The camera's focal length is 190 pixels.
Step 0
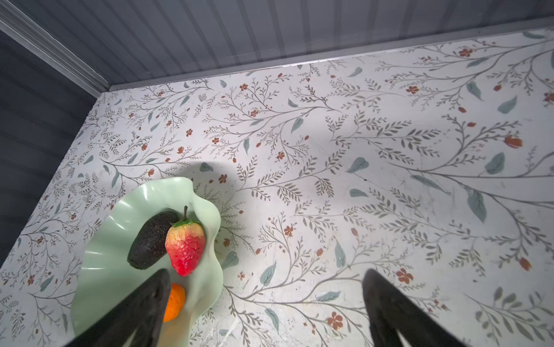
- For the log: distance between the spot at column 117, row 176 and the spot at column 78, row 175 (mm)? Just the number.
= 135
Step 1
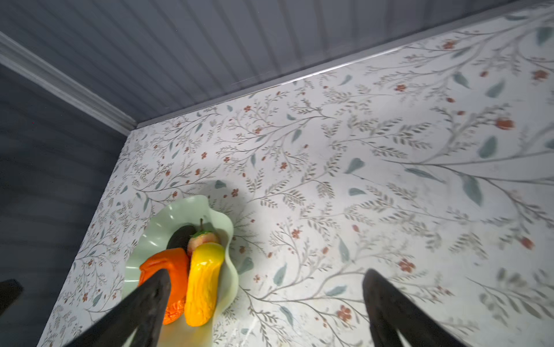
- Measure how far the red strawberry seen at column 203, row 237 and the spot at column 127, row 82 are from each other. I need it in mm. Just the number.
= 513
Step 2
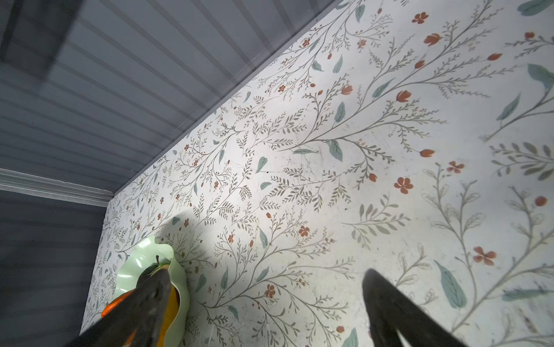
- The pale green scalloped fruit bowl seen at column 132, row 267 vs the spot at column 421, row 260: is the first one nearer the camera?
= No
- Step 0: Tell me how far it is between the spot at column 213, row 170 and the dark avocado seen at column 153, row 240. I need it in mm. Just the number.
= 137
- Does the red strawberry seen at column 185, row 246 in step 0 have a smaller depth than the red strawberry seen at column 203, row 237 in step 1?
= Yes
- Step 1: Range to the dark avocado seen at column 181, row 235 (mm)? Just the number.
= 335
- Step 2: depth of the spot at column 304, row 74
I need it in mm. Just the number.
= 348
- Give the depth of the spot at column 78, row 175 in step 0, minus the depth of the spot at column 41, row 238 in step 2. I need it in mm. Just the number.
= -148
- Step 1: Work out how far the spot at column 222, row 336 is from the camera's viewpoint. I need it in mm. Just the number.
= 286
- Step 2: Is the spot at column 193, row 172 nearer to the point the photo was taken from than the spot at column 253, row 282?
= No
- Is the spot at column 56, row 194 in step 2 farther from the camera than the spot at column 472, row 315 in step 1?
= Yes
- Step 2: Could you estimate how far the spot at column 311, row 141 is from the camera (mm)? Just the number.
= 299
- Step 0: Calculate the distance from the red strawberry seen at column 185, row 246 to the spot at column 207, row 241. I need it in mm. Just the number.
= 31
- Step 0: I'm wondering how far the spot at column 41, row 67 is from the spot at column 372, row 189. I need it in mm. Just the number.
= 833
